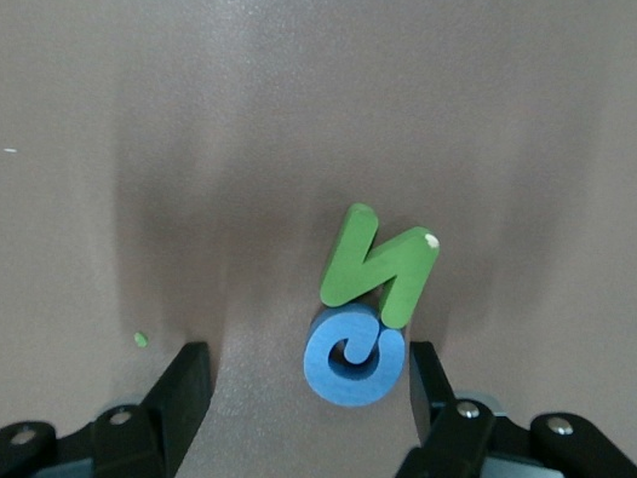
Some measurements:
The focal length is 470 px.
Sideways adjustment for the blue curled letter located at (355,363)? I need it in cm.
1.6cm right

